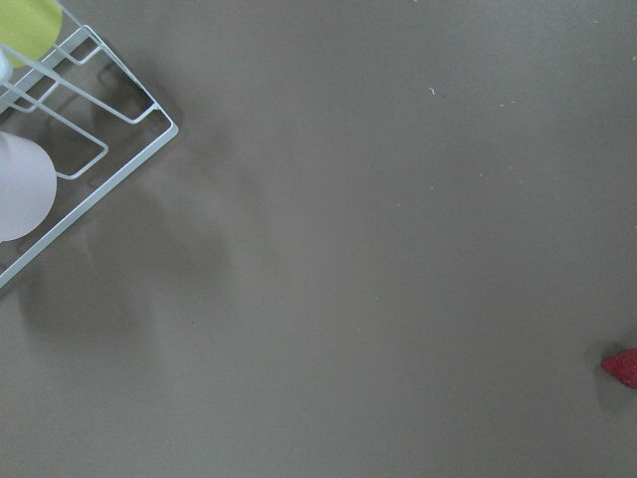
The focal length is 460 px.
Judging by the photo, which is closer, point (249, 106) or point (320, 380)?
point (320, 380)

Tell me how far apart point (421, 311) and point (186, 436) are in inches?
8.69

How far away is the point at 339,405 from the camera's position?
1.240 feet

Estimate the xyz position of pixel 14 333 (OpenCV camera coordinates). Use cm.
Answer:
(-26.8, 8.0, 40.5)

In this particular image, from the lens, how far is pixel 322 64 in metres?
0.416

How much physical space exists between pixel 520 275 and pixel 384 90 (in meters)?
0.196

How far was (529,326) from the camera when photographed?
375 millimetres

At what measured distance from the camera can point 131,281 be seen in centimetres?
40.4

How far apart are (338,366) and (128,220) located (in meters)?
0.223

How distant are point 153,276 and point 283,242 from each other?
117 millimetres

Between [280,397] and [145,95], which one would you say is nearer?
[280,397]

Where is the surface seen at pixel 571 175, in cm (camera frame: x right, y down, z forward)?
(21.2, -5.5, 38.8)

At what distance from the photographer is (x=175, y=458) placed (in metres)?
0.382

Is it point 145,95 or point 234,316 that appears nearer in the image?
point 234,316

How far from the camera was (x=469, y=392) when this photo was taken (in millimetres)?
372

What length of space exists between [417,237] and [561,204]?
0.123 metres

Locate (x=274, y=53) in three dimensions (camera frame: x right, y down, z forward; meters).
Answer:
(-0.041, -0.171, 0.421)

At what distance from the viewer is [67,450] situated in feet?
1.276

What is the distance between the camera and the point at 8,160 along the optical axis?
0.302 m

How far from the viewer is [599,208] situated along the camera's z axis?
0.383 m

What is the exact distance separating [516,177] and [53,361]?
1.401ft
